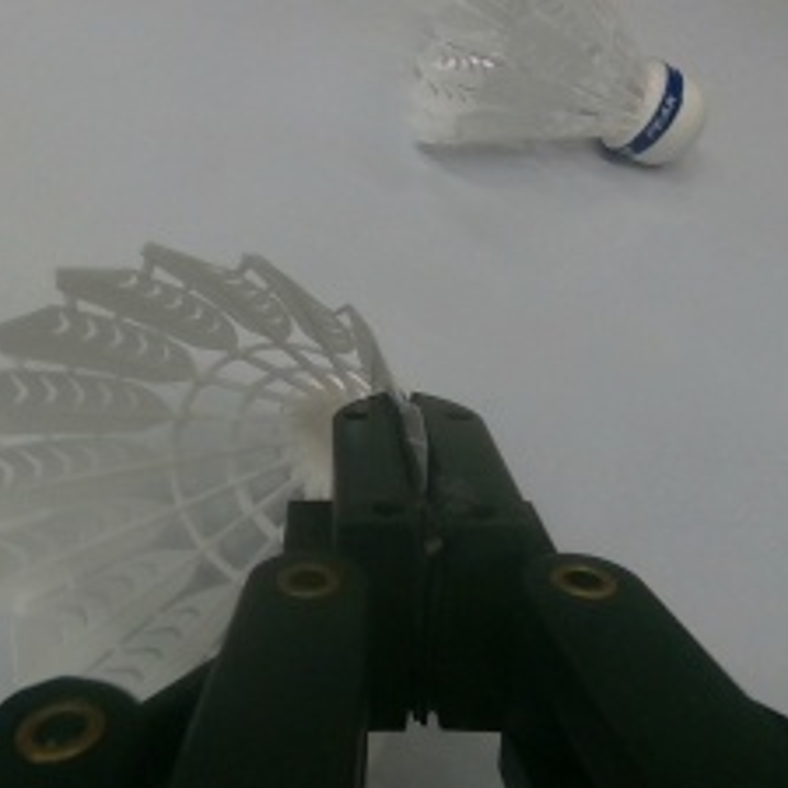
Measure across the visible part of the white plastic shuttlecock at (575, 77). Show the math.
Actual span ≈ 8.0 cm
Opposite edges: (420, 65), (699, 88)
Span in pixels = √((699 - 420)² + (88 - 65)²) = 280 px
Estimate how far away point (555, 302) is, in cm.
19.9
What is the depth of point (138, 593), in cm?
13.9
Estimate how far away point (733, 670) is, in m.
0.154
